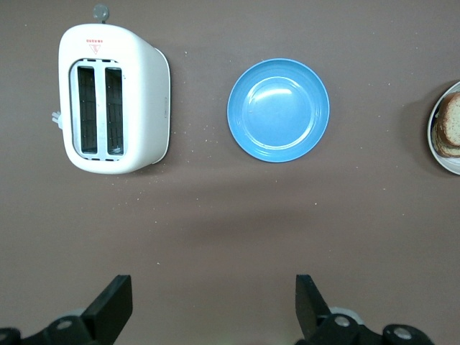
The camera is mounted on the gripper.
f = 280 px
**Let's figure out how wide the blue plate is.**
19.7 cm

